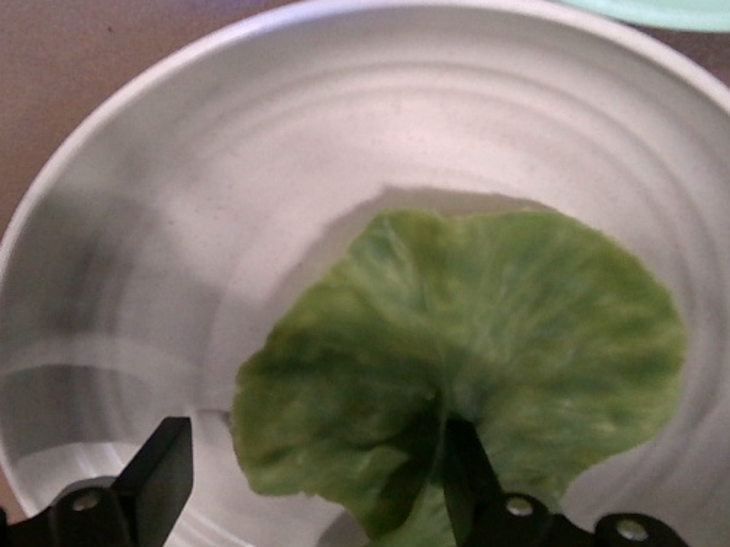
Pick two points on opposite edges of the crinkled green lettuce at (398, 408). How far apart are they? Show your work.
True size ≈ 10.8 cm
Endpoints: (278, 494), (622, 249)
Size in pixels = √((622 - 278)² + (494 - 249)²) = 422 px
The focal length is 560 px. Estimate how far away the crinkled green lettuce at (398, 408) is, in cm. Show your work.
Depth = focal length · true size / size in pixels = 560 · 10.8 / 422 = 14.3 cm
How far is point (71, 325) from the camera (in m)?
0.136
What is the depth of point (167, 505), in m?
0.137
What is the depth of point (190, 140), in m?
0.120
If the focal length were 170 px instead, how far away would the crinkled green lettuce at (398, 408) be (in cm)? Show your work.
Depth = focal length · true size / size in pixels = 170 · 10.8 / 422 = 4.4 cm
